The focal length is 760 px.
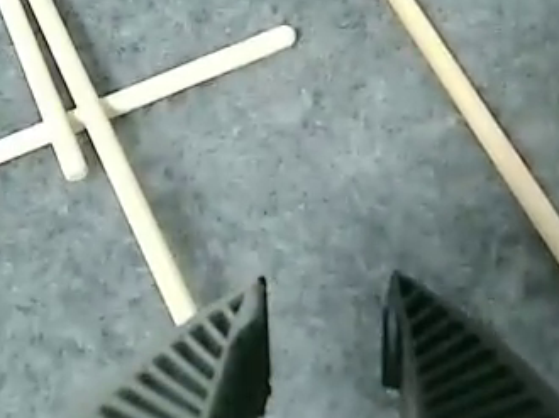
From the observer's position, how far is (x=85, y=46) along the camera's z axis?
0.199 m

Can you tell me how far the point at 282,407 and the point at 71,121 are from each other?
86 millimetres

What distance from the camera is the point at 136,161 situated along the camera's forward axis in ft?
0.619

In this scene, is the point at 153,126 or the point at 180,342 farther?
the point at 153,126

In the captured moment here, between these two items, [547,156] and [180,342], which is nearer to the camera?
[180,342]

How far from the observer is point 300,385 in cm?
16.9

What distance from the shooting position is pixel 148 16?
0.198 m

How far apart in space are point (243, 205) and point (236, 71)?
34mm

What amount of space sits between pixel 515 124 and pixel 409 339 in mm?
81

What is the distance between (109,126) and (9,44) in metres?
0.040

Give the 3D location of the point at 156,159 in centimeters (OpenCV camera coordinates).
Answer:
(-3.0, -1.2, 18.8)

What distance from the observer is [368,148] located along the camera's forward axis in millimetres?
179

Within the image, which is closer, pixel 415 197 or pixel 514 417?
pixel 514 417

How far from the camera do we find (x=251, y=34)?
19.2cm

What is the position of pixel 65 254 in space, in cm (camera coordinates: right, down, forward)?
(-5.0, 1.1, 18.6)

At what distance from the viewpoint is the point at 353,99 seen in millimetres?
183

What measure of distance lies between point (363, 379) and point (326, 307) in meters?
0.018

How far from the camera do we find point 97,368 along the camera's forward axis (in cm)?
17.8

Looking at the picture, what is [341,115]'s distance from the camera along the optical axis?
0.598 feet

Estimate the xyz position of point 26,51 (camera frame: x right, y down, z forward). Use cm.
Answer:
(-6.3, -3.9, 19.6)

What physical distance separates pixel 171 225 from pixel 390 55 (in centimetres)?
6.7
